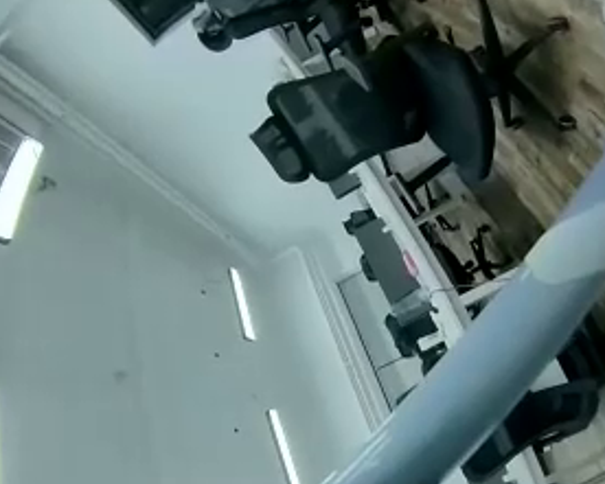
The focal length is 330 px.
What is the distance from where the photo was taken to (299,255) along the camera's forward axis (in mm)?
6326

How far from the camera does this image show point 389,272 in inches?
91.05

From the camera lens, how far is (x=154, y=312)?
12.833 feet

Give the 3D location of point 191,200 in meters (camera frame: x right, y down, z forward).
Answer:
(-1.699, -0.684, 5.184)

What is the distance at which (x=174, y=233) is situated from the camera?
16.926 ft

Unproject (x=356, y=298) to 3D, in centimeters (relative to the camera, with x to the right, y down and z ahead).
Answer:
(103.3, 107.2, 625.2)

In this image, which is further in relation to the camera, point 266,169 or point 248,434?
point 266,169

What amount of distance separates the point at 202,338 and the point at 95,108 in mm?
3207

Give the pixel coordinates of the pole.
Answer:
(586,237)

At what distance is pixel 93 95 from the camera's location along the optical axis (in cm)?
364.7

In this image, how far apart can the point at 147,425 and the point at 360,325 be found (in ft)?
13.686

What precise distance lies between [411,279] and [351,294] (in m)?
4.207

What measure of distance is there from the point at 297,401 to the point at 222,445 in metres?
1.939

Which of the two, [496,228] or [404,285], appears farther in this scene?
[496,228]

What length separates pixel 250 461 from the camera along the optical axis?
3.575 meters

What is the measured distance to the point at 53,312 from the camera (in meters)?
2.796

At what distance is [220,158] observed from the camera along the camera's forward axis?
4.846 m

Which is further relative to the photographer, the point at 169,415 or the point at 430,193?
the point at 430,193
